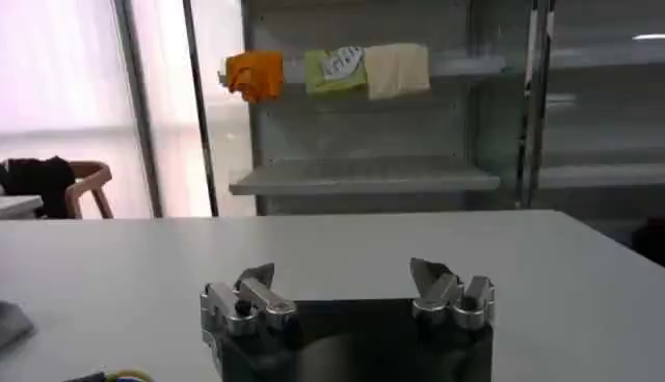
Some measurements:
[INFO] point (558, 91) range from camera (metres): 1.34
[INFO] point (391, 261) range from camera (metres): 0.45
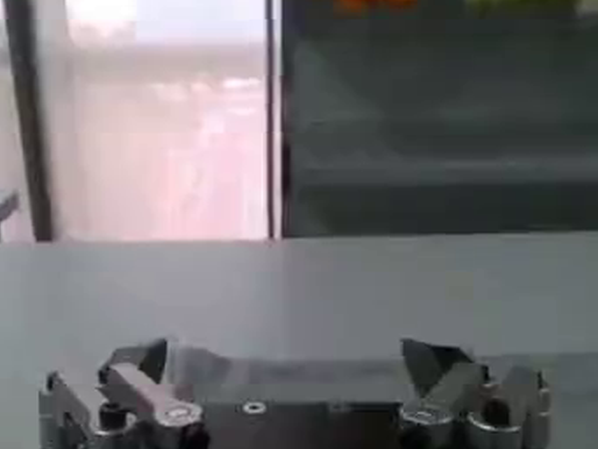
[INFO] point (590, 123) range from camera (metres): 1.45
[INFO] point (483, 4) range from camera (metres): 1.01
